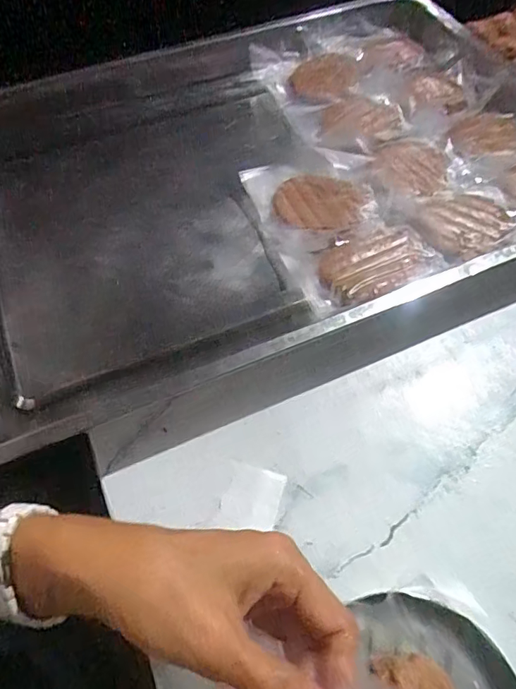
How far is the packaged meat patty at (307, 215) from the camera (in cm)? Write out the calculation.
Edge pixels: (240, 181), (376, 208)
True size ≈ 12.4 cm
Size in the image = √((376 − 240)² + (208 − 181)²) = 139 px
Focal length ≈ 490 px
Depth = focal length × true size / size in the image = 490 × 12.4 / 139 = 43.7 cm
